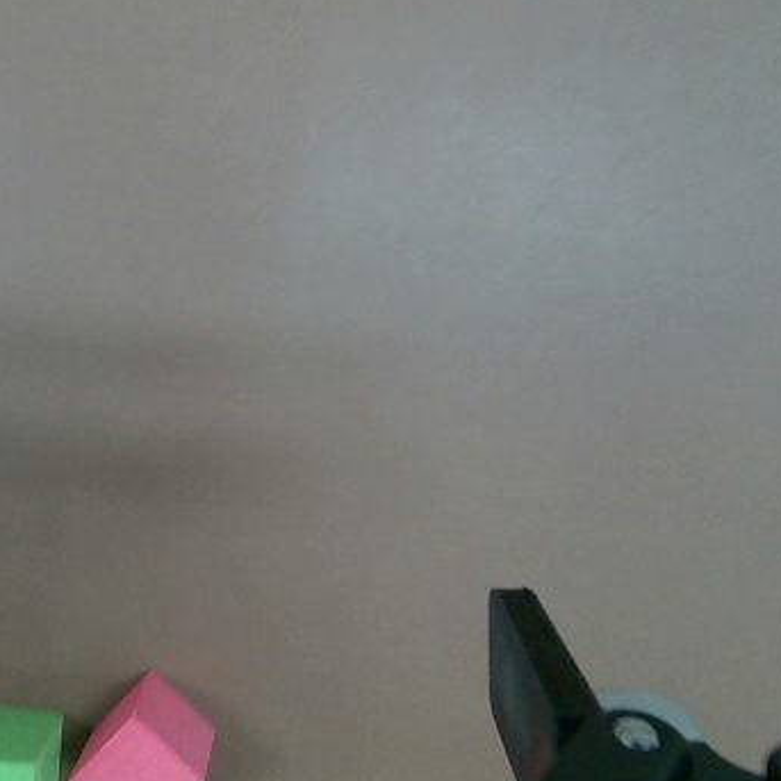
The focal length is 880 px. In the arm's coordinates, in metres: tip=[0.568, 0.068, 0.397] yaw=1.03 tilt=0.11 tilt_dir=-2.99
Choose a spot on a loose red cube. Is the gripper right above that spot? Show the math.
Loose red cube: pixel (142, 750)
Where the gripper would land: (313, 356)
Error right in the image ≈ -0.102 m
Error up in the image ≈ -0.230 m
Image right, in the arm's axes = (cos(yaw), sin(yaw)) = (cos(1.03), sin(1.03)) = (0.515, 0.857)
Image up, in the arm's axes = (-sin(yaw), cos(yaw)) = (-0.857, 0.515)
Move = error right × image right + error up × image up = -0.102 × (0.515, 0.857) + (-0.230) × (-0.857, 0.515) = (0.145, -0.206) m
Goal = tip + move = (0.568, 0.068) + (0.145, -0.206) = (0.713, -0.138) m
Distance to move = √(0.145² + (-0.206)²) = 0.252 m
Lined up (within 0.02 m)? 0.252 ≥ 0.02, so no
